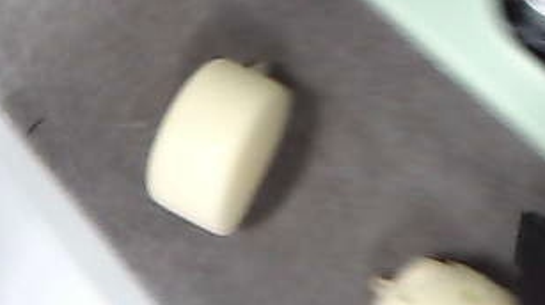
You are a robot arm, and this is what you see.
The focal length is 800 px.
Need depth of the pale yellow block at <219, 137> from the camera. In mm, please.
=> about 291 millimeters
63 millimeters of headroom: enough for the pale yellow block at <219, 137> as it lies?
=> yes
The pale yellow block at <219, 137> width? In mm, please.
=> about 44 millimeters
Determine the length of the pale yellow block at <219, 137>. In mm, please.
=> about 62 millimeters
